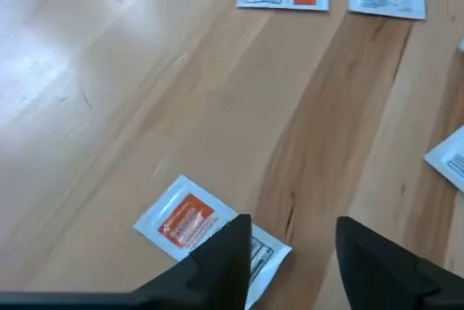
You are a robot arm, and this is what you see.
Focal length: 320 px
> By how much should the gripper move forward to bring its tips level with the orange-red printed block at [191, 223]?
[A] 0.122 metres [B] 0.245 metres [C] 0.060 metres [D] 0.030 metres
D
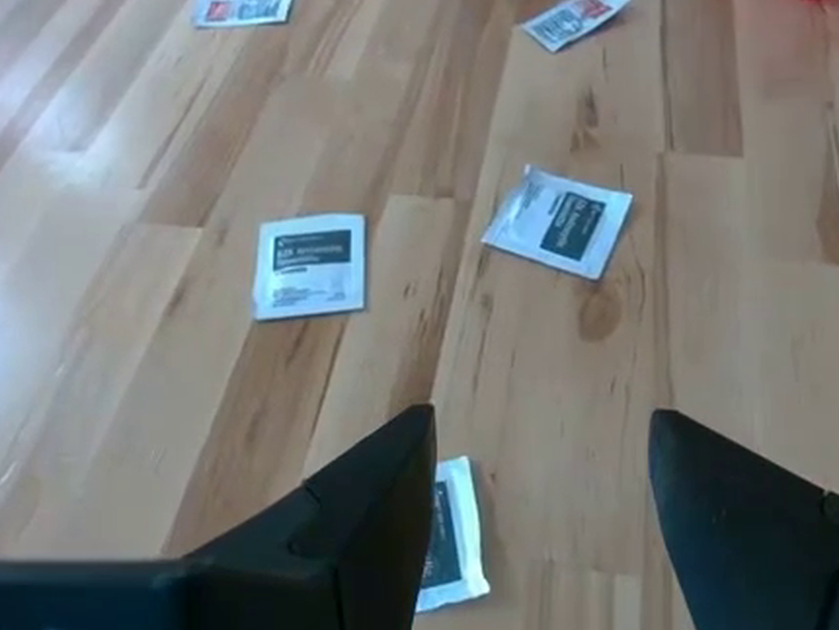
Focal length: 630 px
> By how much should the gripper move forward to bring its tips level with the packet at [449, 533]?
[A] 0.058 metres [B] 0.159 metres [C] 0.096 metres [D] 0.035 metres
C
